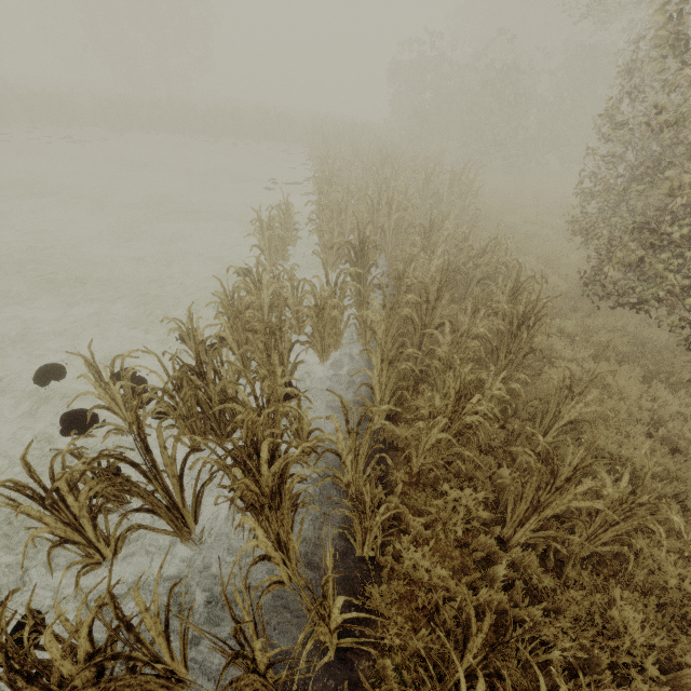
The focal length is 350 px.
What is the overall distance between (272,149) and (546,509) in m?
24.3

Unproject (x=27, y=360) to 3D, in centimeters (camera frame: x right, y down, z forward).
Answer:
(-572, 26, 621)

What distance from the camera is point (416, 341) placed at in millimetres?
5715

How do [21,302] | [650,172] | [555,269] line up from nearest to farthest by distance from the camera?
[650,172]
[21,302]
[555,269]

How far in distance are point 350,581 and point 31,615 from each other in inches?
98.1

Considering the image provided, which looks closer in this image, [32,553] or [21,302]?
[32,553]

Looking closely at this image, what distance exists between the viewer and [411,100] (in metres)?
23.6

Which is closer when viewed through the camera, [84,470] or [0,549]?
[84,470]

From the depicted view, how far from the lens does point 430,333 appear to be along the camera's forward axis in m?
5.38

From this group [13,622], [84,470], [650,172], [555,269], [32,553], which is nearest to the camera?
[84,470]

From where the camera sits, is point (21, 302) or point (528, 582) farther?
point (21, 302)

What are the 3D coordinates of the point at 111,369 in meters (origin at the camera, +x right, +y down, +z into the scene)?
(-2.82, 0.29, 4.17)

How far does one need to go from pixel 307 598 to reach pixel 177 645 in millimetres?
1590

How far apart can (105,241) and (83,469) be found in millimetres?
10115

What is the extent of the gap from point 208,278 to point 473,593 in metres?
8.53

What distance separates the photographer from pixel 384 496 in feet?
13.7

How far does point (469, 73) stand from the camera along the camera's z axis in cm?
1925

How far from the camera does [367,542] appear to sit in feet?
11.3

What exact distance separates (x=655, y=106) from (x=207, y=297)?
27.8ft

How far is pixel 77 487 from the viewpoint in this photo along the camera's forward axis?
3.12m

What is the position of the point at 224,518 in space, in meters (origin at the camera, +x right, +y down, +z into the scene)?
(-1.41, 2.01, 4.00)

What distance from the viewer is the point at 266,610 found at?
330 cm

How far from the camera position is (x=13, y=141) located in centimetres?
1800
